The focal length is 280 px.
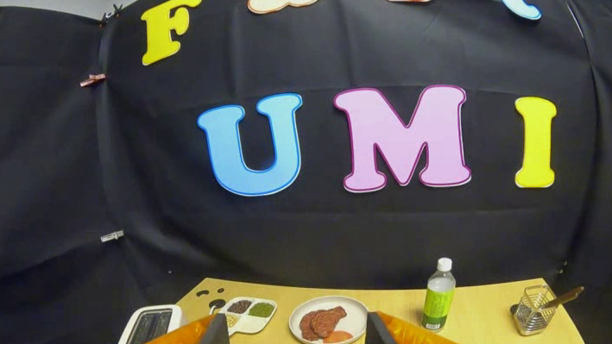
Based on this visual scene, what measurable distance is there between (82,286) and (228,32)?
116.2 cm

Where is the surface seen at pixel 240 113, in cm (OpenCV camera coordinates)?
(-19.2, -20.4, 81.2)

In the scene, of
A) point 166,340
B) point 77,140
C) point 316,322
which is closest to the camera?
point 166,340

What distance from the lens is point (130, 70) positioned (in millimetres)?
936

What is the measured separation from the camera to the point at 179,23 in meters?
0.852

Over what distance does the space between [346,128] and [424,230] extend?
1.272 ft

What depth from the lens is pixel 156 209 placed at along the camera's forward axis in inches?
38.92

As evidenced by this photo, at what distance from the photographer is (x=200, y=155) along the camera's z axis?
0.883 metres

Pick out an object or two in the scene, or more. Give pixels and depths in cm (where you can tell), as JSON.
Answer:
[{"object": "wooden table", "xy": [499, 309], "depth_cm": 52.0}, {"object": "wire holder", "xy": [533, 309]}, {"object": "white plate", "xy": [354, 308], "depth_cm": 64.5}, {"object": "white divided tray", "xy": [249, 315], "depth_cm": 65.7}, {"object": "upright bottle", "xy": [439, 295], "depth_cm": 48.6}, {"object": "wooden handle", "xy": [565, 297]}]

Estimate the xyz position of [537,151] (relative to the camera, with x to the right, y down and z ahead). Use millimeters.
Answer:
(663, -99, 614)

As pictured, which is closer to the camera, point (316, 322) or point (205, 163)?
point (316, 322)

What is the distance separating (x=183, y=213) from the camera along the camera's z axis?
0.948m

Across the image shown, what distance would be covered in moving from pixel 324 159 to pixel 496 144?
1.602 feet

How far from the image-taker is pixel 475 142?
2.164 feet

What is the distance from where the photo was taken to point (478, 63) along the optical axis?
0.625 meters

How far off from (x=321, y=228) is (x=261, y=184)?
23.1 centimetres

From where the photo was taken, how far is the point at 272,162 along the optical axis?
0.818 m

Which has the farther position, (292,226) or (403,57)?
(292,226)
